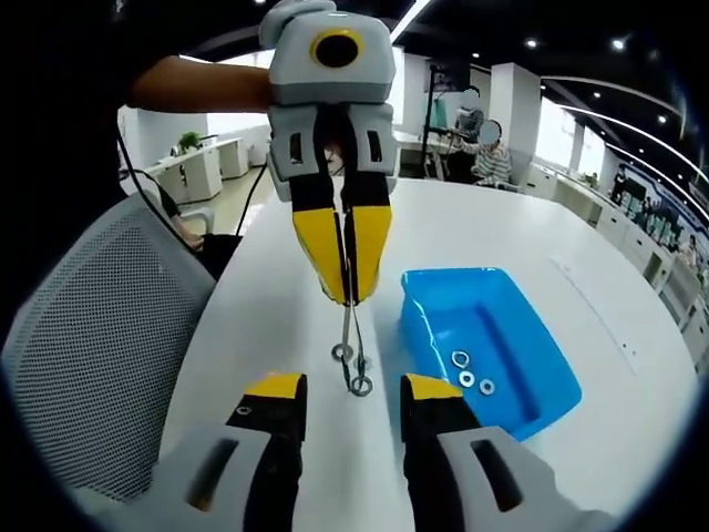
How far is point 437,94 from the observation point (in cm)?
139.7

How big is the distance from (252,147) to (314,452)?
4.754m

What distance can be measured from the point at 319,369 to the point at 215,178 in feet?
11.791

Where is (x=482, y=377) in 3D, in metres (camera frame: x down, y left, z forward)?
(0.096, -0.114, 0.174)

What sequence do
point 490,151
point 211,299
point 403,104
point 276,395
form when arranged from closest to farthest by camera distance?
1. point 276,395
2. point 211,299
3. point 490,151
4. point 403,104

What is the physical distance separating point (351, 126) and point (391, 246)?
23.9cm

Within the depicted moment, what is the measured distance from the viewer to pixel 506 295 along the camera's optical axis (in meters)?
0.209

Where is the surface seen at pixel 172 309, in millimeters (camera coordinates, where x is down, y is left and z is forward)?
(44, 210, 205)

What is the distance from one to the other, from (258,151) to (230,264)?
14.586ft

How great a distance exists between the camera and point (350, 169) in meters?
0.124

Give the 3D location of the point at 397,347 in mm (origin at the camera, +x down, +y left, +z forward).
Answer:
(71, -38, 208)

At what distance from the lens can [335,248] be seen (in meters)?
0.109

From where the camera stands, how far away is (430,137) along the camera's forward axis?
74.18 inches

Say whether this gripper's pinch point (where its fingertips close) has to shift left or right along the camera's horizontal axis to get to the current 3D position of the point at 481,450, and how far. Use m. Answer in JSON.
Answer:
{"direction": "right", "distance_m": 0.034}

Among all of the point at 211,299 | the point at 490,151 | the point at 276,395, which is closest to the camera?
the point at 276,395

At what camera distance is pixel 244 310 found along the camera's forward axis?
0.773 ft

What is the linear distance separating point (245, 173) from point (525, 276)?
447.0 centimetres

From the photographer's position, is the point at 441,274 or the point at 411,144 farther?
the point at 411,144

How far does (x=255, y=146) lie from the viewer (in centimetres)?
369.1

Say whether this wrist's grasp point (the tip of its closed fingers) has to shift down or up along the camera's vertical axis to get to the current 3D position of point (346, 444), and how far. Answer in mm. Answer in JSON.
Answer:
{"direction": "down", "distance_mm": 63}

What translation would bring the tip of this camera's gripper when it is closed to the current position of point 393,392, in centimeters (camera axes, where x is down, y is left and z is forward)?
(3.7, -2.7, 4.5)

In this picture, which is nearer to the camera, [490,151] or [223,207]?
[490,151]

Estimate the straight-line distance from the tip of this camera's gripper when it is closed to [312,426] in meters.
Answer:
0.068

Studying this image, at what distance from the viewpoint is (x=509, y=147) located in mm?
1693

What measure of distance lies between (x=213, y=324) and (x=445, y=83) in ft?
6.717

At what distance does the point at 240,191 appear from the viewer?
2.889 m

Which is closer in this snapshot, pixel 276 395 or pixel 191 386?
pixel 276 395
